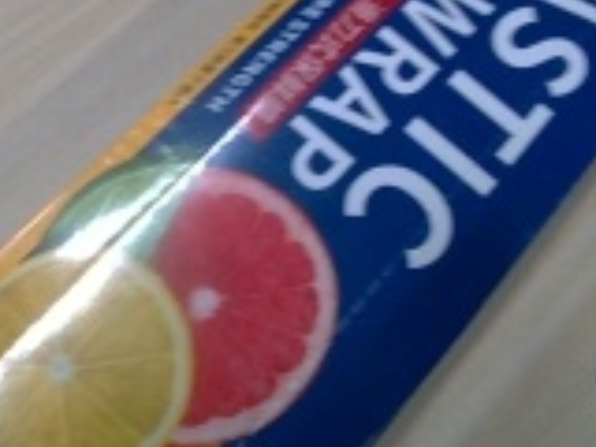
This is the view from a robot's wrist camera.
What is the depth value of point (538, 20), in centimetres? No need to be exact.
13 centimetres
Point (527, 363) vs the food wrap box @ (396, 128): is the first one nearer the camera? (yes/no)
No
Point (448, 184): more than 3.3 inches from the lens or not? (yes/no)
Yes
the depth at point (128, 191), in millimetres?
103 millimetres
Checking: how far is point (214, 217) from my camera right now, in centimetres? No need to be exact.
10 centimetres
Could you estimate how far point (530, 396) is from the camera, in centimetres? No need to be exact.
16 centimetres
